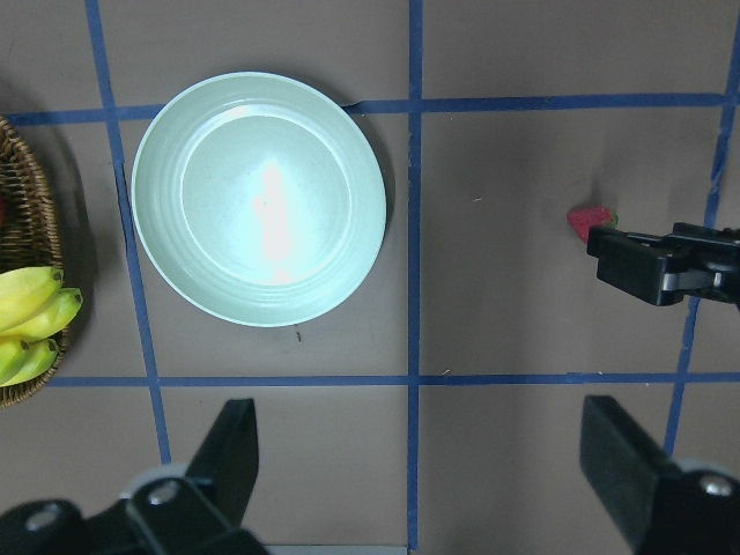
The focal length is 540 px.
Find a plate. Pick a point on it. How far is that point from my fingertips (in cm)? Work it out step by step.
Where the fingertips would meet: pixel (418, 407), depth ≈ 15.9 cm
Plate: pixel (258, 193), depth ≈ 43.2 cm
Ahead = object depth - fingertip depth = 43.2 - 15.9 = 27.3 cm
Right of the fingertips ≈ -10.8 cm
Down from the fingertips ≈ -10.4 cm
Distance = sqrt(ahead^2 + right^2 + down^2) = sqrt(27.3^2 + (-10.8)^2 + (-10.4)^2) = 31.1 cm
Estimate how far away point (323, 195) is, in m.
0.431
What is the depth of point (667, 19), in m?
0.391
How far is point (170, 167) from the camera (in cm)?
41.9
